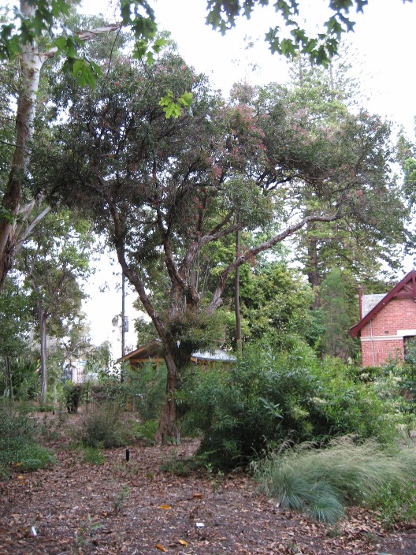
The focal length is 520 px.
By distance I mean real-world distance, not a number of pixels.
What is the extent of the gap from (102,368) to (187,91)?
9.38 metres

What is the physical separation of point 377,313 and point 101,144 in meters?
15.1

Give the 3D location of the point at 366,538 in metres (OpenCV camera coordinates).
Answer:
(1.52, 2.50, 4.96)

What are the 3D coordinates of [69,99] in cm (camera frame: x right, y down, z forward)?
(-291, -374, 1090)

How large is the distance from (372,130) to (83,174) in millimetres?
7705

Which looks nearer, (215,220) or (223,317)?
(223,317)

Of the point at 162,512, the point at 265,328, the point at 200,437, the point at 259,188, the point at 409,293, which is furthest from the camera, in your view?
the point at 265,328

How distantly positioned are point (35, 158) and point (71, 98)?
1.46 metres

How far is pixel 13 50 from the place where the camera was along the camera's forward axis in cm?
527

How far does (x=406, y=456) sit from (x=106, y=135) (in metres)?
8.43

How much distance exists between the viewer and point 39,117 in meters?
12.0

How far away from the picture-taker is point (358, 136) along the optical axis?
1398 cm

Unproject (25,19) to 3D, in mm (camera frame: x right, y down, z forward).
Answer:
(-1684, -2382, 4781)

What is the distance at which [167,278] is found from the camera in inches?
915

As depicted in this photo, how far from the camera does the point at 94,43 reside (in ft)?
44.8

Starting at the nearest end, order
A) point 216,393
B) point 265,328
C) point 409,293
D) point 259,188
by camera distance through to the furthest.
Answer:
1. point 216,393
2. point 259,188
3. point 409,293
4. point 265,328

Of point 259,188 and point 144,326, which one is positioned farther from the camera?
point 144,326

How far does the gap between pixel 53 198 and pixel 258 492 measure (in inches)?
325

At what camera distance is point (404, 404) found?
11.1 metres

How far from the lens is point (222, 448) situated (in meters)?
7.75

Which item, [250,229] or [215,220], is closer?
[250,229]

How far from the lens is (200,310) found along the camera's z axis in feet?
40.7

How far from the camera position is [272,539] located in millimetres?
4820
